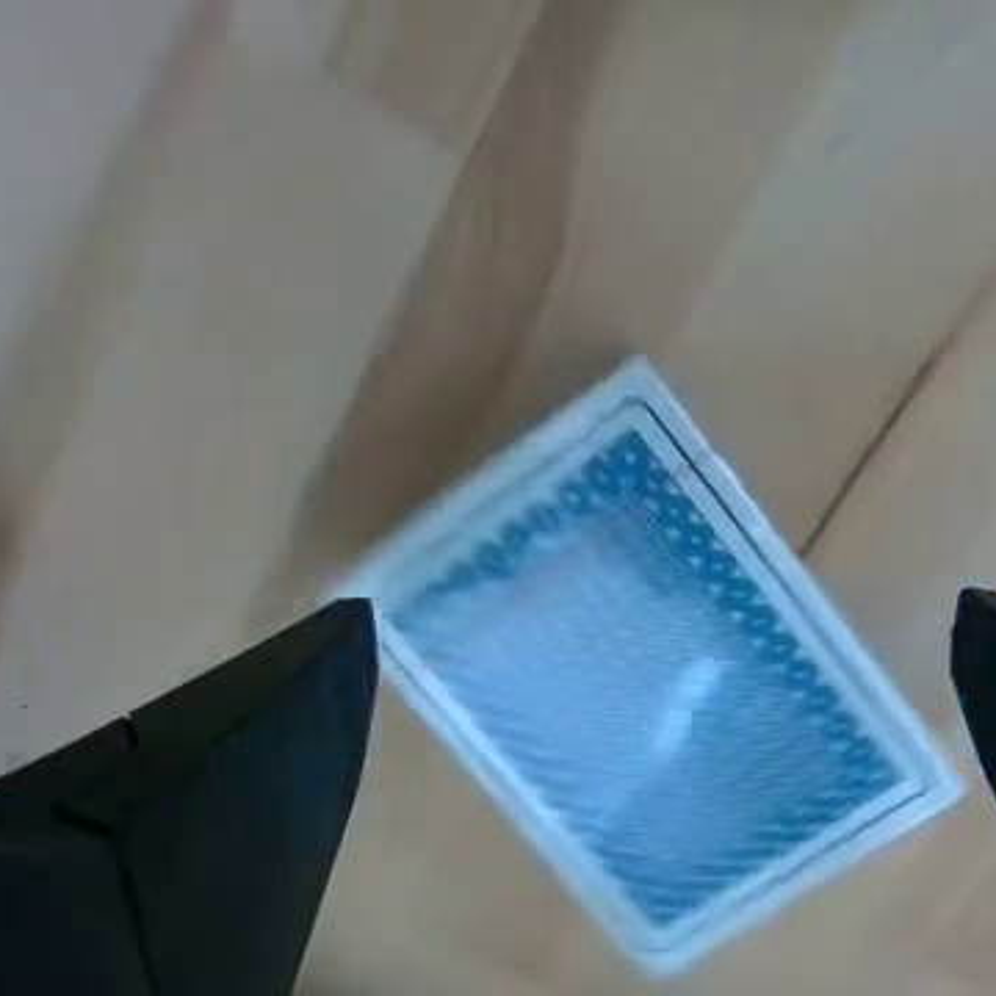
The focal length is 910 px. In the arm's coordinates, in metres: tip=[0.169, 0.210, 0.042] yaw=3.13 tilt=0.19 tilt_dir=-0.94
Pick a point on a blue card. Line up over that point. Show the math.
Blue card: pixel (646, 665)
Where the gripper would land: (692, 562)
Error right in the image: about -0.008 m
Error up in the image: about -0.018 m
Image right, in the arm's axes = (cos(yaw), sin(yaw)) = (cos(3.13), sin(3.13)) = (-1.000, 0.012)
Image up, in the arm's axes = (-sin(yaw), cos(yaw)) = (-0.012, -1.000)
Move = error right * image right + error up * image up = -0.008 * (-1.000, 0.012) + (-0.018) * (-0.012, -1.000) = (0.008, 0.018) m
Target = tip + move = (0.169, 0.210) + (0.008, 0.018) = (0.177, 0.228) m
Length of the move = sqrt(0.008^2 + 0.018^2) = 0.01970 m
Lined up already (within 0.02 m)? 0.01970 < 0.02, so yes
